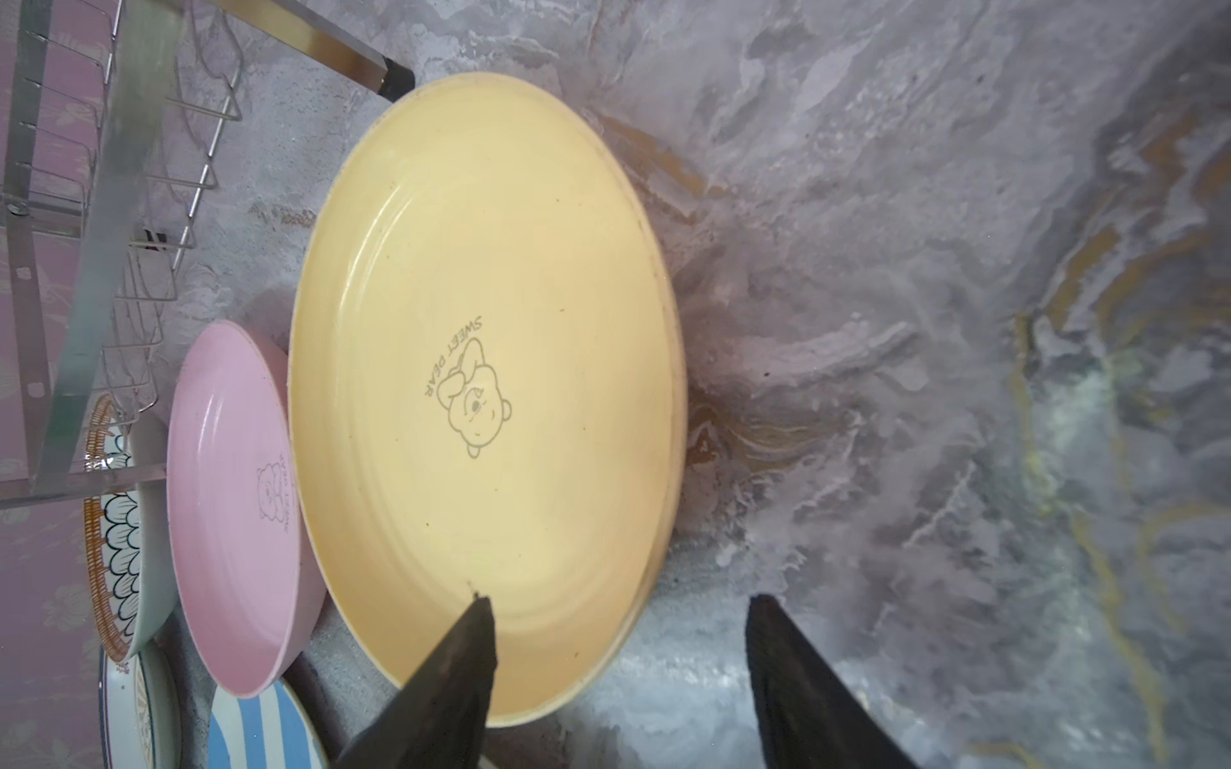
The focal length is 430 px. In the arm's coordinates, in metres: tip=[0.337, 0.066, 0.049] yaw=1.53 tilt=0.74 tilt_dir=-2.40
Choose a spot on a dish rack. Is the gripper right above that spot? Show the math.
Dish rack: pixel (109, 174)
Going straight down, the gripper lands at: (641, 599)
Offset right in the image ≈ -0.199 m
Offset up in the image ≈ 0.126 m
Image right, in the arm's axes = (cos(yaw), sin(yaw)) = (cos(1.53), sin(1.53)) = (0.041, 0.999)
Image up, in the arm's axes = (-sin(yaw), cos(yaw)) = (-0.999, 0.041)
Move = offset right * image right + offset up * image up = -0.199 * (0.041, 0.999) + 0.126 * (-0.999, 0.041) = (-0.134, -0.194) m
Target = tip + move = (0.337, 0.066) + (-0.134, -0.194) = (0.203, -0.128) m
Distance to move = sqrt((-0.134)^2 + (-0.194)^2) = 0.236 m
Lined up (within 0.02 m)? 0.236 >= 0.02, so no
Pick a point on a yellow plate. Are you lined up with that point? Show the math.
Yellow plate: pixel (489, 393)
Going straight down, the gripper lands at: (641, 599)
Offset right in the image ≈ -0.081 m
Offset up in the image ≈ 0.047 m
Image right, in the arm's axes = (cos(yaw), sin(yaw)) = (cos(1.53), sin(1.53)) = (0.041, 0.999)
Image up, in the arm's axes = (-sin(yaw), cos(yaw)) = (-0.999, 0.041)
Move = offset right * image right + offset up * image up = -0.081 * (0.041, 0.999) + 0.047 * (-0.999, 0.041) = (-0.050, -0.079) m
Target = tip + move = (0.337, 0.066) + (-0.050, -0.079) = (0.287, -0.013) m
Distance to move = sqrt((-0.050)^2 + (-0.079)^2) = 0.093 m
Lined up (within 0.02 m)? 0.093 >= 0.02, so no
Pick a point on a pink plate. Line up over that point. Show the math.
Pink plate: pixel (241, 548)
Going straight down, the gripper lands at: (641, 599)
Offset right in the image ≈ -0.330 m
Offset up in the image ≈ -0.054 m (measured parallel to the ground, though from here the point appears above the landing spot)
Image right, in the arm's axes = (cos(yaw), sin(yaw)) = (cos(1.53), sin(1.53)) = (0.041, 0.999)
Image up, in the arm's axes = (-sin(yaw), cos(yaw)) = (-0.999, 0.041)
Move = offset right * image right + offset up * image up = -0.330 * (0.041, 0.999) + (-0.054) * (-0.999, 0.041) = (0.040, -0.332) m
Target = tip + move = (0.337, 0.066) + (0.040, -0.332) = (0.377, -0.266) m
Distance to move = sqrt(0.040^2 + (-0.332)^2) = 0.334 m
Already lined up (within 0.02 m)? 0.334 >= 0.02, so no
